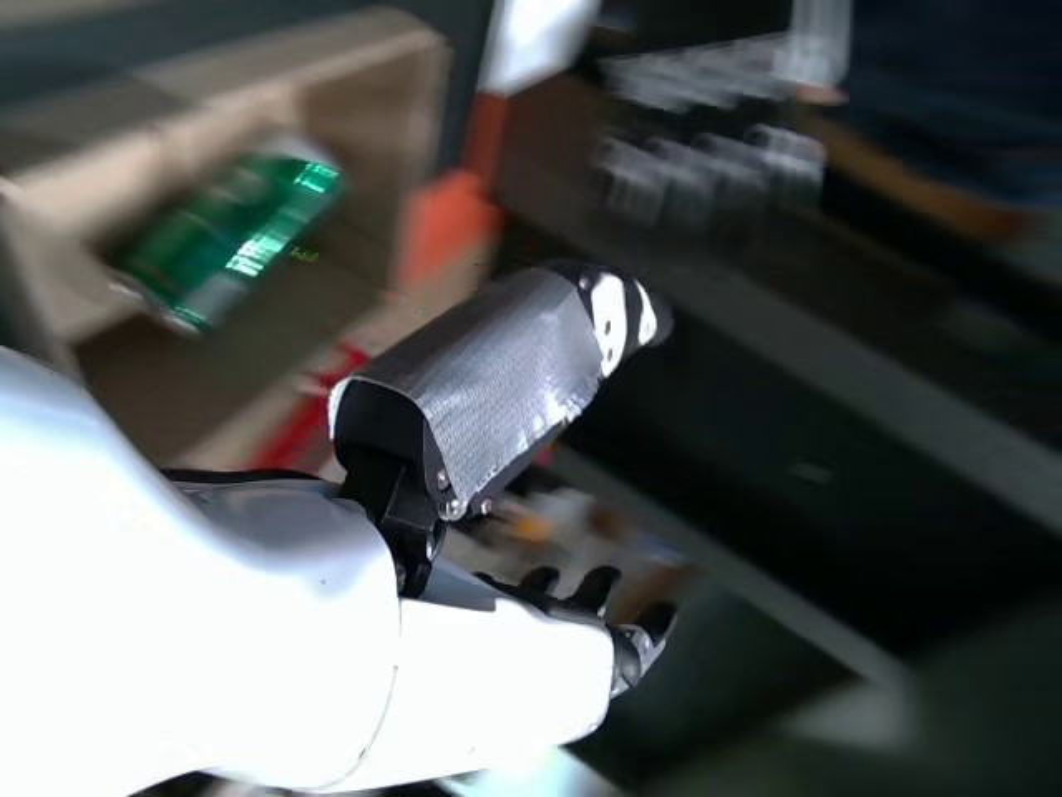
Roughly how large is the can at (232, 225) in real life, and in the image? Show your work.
Real size ≈ 12.5 cm
Endpoints: (151, 309), (311, 145)
Size in pixels = √((311 - 151)² + (309 - 145)²) = 229 px
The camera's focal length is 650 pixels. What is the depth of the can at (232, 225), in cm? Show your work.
Distance = focal length · real size / size in pixels = 650 · 12.5 / 229 = 35.5 cm
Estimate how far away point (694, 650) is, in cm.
384.6
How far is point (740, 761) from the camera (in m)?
4.337
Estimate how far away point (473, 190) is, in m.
2.448
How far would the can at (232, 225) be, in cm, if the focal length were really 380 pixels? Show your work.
Distance = focal length · real size / size in pixels = 380 · 12.5 / 229 = 20.7 cm
